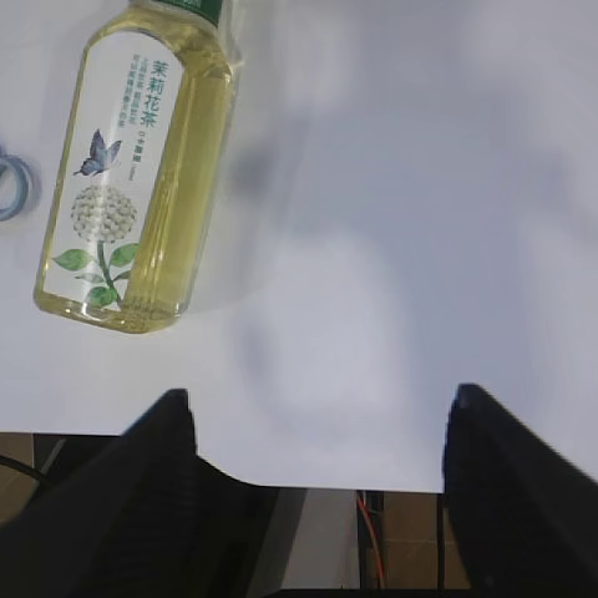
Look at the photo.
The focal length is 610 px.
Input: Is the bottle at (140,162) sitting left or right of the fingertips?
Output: Left
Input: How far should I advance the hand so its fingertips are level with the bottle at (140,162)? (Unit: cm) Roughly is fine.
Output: 16 cm
